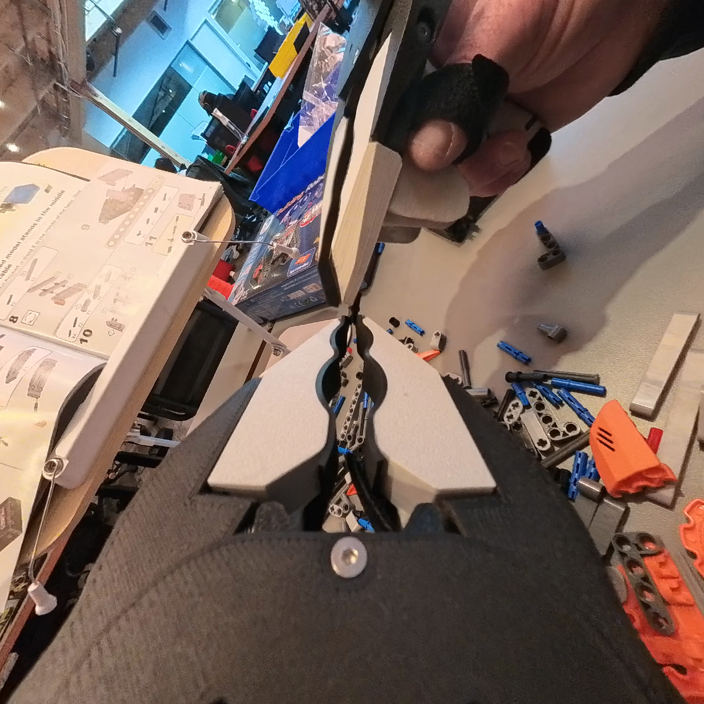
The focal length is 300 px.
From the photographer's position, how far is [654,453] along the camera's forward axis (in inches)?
5.16

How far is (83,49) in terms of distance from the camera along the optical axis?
4.508 m

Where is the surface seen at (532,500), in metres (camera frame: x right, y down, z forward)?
(0.037, 0.031, 0.061)

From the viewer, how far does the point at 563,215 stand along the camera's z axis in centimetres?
21.5

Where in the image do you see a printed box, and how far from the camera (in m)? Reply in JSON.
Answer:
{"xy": [278, 274], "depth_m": 0.405}

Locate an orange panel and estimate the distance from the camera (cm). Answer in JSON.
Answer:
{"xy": [625, 453], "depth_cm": 12.8}

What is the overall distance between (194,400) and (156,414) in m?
0.199

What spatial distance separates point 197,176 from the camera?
10.558 ft

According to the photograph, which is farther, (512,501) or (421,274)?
(421,274)

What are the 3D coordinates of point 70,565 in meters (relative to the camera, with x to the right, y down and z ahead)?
(-1.208, 0.917, 1.268)

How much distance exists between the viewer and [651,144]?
193 millimetres

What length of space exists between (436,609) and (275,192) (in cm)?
62.3

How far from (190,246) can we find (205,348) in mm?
1224

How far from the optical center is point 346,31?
2352 millimetres

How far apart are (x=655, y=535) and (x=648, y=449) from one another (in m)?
0.037

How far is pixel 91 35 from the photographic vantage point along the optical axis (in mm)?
4915

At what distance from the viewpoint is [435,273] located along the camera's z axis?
0.926ft

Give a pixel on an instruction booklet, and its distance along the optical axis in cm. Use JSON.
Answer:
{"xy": [95, 266], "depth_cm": 25.1}

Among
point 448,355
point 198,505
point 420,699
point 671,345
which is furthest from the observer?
point 448,355

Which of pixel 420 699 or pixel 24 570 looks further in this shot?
pixel 24 570
